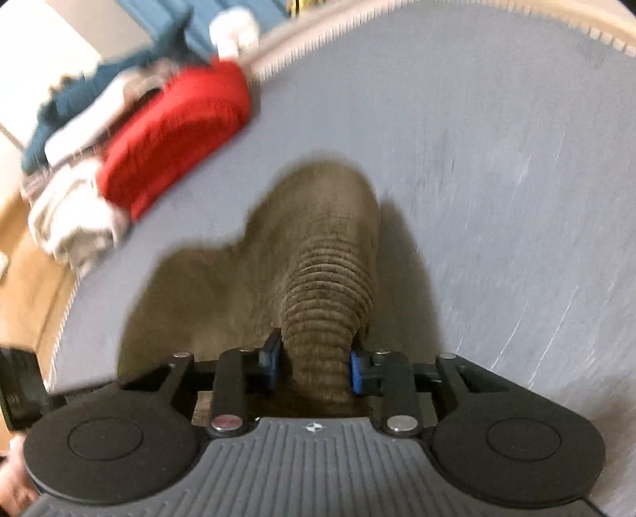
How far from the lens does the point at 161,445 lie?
45 millimetres

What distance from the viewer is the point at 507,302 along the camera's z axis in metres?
0.21

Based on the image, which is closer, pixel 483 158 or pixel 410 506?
pixel 410 506

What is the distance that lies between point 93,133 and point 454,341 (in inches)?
45.96

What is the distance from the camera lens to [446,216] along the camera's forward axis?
0.29 metres

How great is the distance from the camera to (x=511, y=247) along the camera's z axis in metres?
0.23

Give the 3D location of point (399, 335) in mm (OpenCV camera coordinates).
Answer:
(76, 63, 258)

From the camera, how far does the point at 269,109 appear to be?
0.79m

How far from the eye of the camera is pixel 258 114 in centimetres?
81.0

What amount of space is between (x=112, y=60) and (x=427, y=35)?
3.473ft

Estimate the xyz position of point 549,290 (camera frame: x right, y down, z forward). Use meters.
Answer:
(0.198, 0.021, 0.195)

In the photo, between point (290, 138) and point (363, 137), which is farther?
point (290, 138)

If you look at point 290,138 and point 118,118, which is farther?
point 118,118

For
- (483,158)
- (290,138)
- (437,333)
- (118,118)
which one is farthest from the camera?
(118,118)

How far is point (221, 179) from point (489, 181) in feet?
1.95

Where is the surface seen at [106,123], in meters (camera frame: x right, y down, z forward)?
(-0.709, -0.480, 0.735)

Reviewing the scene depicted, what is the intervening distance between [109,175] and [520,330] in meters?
1.06

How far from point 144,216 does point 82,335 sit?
1.687ft

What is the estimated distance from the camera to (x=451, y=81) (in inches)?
15.95

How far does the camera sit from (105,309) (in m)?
0.77

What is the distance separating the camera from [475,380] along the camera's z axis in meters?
0.07

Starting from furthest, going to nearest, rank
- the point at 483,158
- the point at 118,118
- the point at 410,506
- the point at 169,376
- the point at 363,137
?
the point at 118,118 > the point at 363,137 > the point at 483,158 > the point at 169,376 > the point at 410,506

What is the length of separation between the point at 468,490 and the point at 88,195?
49.16 inches
